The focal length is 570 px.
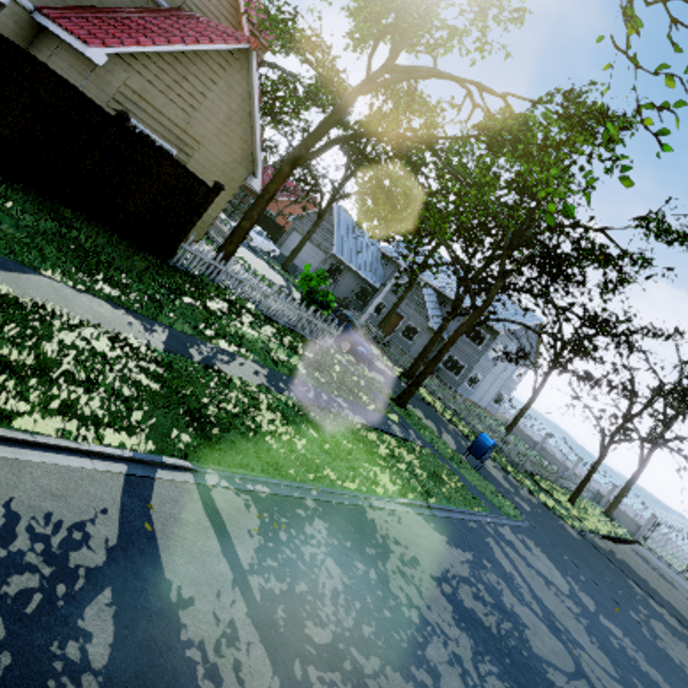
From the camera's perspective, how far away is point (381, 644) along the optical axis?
653 cm

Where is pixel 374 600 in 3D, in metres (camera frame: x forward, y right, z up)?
(7.30, 0.39, -3.06)

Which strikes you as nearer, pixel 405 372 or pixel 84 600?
pixel 84 600

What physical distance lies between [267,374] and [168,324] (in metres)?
2.64

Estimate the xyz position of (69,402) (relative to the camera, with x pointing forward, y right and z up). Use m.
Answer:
(6.35, -2.94, -0.58)

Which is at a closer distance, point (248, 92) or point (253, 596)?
point (253, 596)

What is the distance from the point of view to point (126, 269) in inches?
467

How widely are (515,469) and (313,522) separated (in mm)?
24133

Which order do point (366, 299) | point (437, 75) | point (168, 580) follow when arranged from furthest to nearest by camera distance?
point (366, 299), point (437, 75), point (168, 580)

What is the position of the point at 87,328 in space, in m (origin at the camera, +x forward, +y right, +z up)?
(8.00, -3.52, 0.27)

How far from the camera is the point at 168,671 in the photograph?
14.2 feet

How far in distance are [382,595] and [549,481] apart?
30.5 metres

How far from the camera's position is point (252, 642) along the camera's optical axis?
5156 millimetres

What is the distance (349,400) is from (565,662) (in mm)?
8044

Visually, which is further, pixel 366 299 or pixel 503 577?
pixel 366 299

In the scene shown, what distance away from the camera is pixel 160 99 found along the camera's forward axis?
16025 mm

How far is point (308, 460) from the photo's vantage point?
983cm

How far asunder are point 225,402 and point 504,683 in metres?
5.48

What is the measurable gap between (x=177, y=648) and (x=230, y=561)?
55.6 inches

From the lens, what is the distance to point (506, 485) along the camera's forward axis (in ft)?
77.1

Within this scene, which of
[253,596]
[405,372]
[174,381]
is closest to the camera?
[253,596]

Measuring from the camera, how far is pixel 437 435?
21761mm

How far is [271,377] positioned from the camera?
12.6 meters
